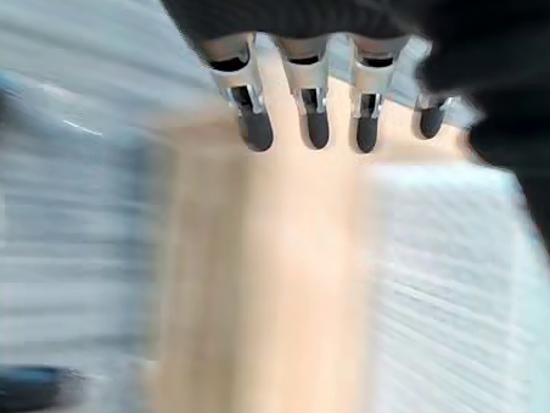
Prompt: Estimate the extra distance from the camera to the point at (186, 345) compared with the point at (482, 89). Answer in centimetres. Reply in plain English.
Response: The additional distance from the camera to the point at (186, 345), beyond the point at (482, 89), is 19.0cm.

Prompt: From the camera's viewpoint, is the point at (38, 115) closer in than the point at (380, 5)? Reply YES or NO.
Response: NO

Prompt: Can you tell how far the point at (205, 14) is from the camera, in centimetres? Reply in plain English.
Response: The point at (205, 14) sits 7.9cm from the camera.

